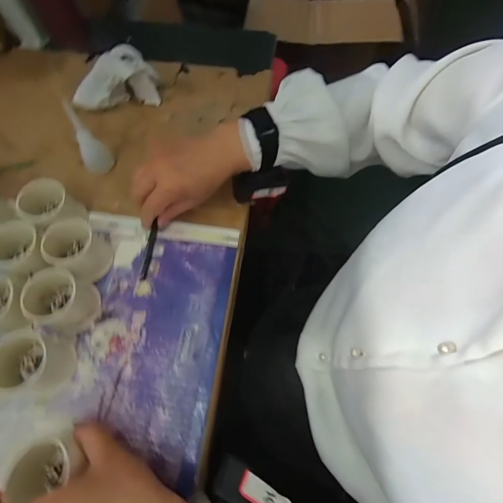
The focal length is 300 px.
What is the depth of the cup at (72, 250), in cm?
33.6
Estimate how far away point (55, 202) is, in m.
0.331
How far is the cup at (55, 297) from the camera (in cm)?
31.4
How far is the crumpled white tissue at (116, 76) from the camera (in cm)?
44.5
